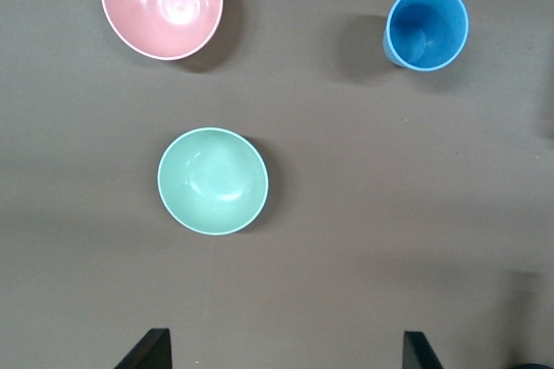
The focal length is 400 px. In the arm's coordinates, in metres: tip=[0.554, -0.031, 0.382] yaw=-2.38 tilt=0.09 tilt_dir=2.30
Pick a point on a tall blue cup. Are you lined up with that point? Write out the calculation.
Tall blue cup: at (426, 32)
Spot straight below the gripper: (306, 181)
Error right in the image ≈ 0.152 m
Error up in the image ≈ 0.190 m
Image right, in the arm's axes = (cos(yaw), sin(yaw)) = (cos(-2.38), sin(-2.38)) = (-0.724, -0.690)
Image up, in the arm's axes = (-sin(yaw), cos(yaw)) = (0.690, -0.724)
Move = error right × image right + error up × image up = 0.152 × (-0.724, -0.690) + 0.190 × (0.690, -0.724) = (0.021, -0.242) m
New position = tip + move = (0.554, -0.031) + (0.021, -0.242) = (0.575, -0.273) m
Length of the move = √(0.021² + (-0.242)²) = 0.243 m
Lined up (within 0.02 m)? 0.243 ≥ 0.02, so no
